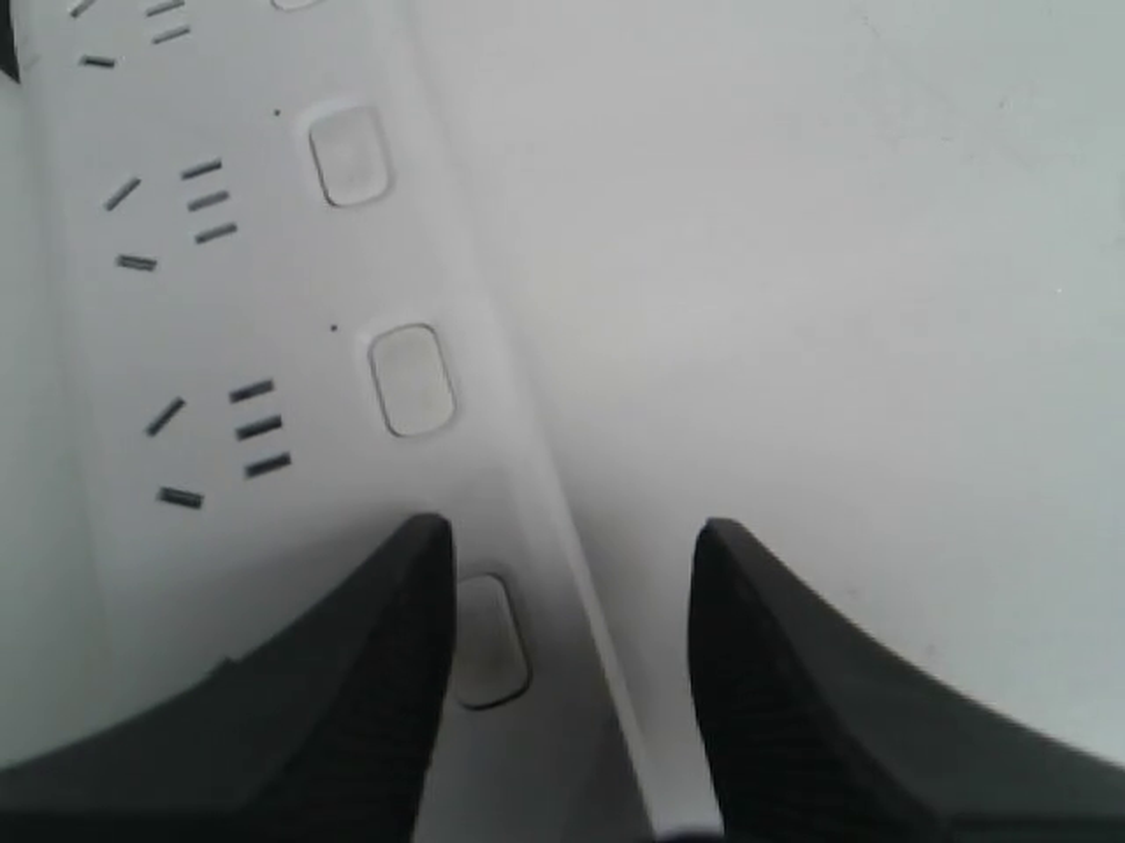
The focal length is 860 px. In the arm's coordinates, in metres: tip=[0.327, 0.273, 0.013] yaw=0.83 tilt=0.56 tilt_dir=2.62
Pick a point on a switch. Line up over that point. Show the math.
Switch: pixel (489, 641)
Spot straight below the gripper: (572, 628)
Error right in the picture: about -0.011 m
Error up in the picture: about -0.002 m
Picture right, in the arm's axes = (cos(yaw), sin(yaw)) = (cos(0.83), sin(0.83)) = (0.675, 0.738)
Picture up, in the arm's axes = (-sin(yaw), cos(yaw)) = (-0.738, 0.675)
Move = error right * picture right + error up * picture up = -0.011 * (0.675, 0.738) + (-0.002) * (-0.738, 0.675) = (-0.006, -0.009) m
Goal = tip + move = (0.327, 0.273) + (-0.006, -0.009) = (0.321, 0.264) m
Distance to move = sqrt((-0.006)^2 + (-0.009)^2) = 0.011 m
Lined up to begin with (within 0.02 m)? 0.011 < 0.02, so yes
